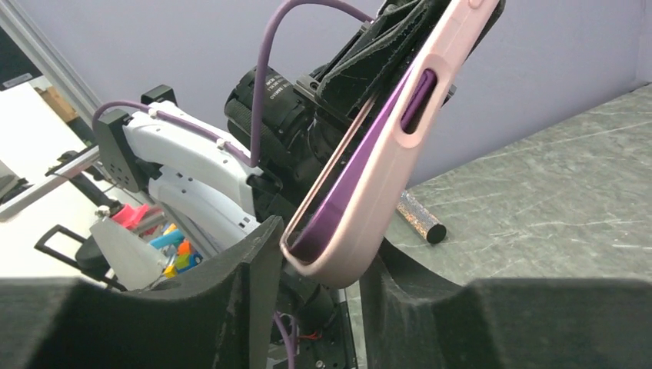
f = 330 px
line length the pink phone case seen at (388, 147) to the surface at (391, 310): 3.9 centimetres.
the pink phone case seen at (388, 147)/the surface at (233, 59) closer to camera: The pink phone case seen at (388, 147).
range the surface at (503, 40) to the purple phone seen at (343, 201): 70.6 centimetres.
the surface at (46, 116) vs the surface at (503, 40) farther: The surface at (46, 116).
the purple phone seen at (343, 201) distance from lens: 8.0 centimetres.
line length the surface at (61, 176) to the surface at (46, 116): 280.8 centimetres.
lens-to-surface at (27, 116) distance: 265.3 centimetres.
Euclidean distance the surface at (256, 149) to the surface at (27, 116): 340.9 centimetres.
